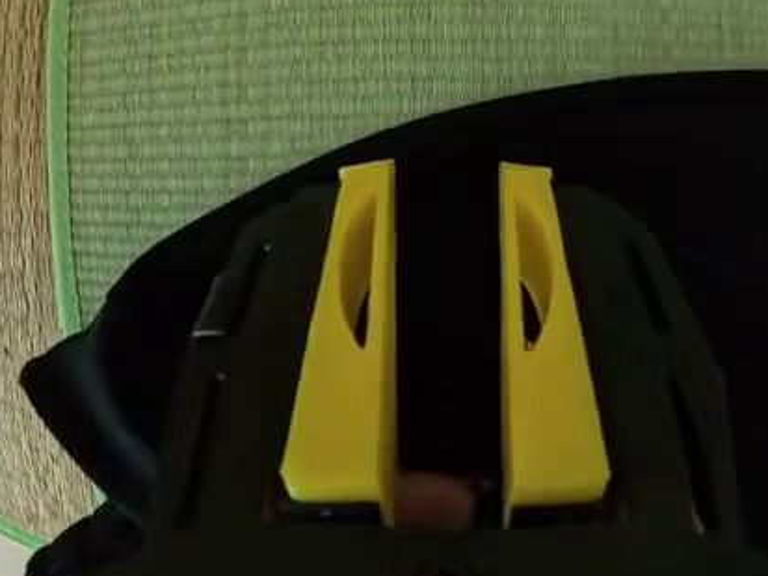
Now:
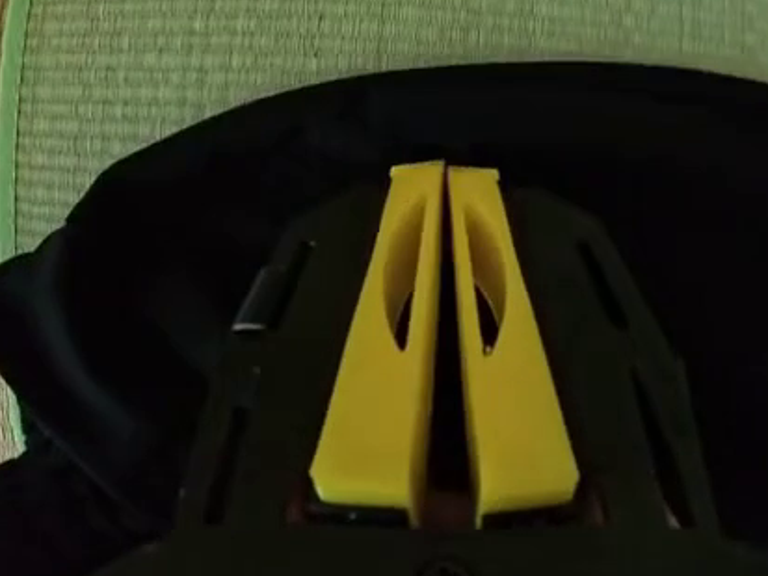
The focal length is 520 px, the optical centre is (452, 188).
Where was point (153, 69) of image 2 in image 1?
[195, 20]
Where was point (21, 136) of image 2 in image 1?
[71, 99]
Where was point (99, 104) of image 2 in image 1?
[145, 60]
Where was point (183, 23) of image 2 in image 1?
out of view
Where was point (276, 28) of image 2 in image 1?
out of view
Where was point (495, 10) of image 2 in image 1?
out of view
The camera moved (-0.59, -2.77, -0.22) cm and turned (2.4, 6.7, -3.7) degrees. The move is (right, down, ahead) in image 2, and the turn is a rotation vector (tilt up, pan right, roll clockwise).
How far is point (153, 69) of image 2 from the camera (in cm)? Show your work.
Match in image 1: (195, 20)
Lens distortion: too large to triangulate
Estimated depth ≈ 23.7 cm
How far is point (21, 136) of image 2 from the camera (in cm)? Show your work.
Match in image 1: (71, 99)
Lens distortion: too large to triangulate
Estimated depth ≈ 23.5 cm
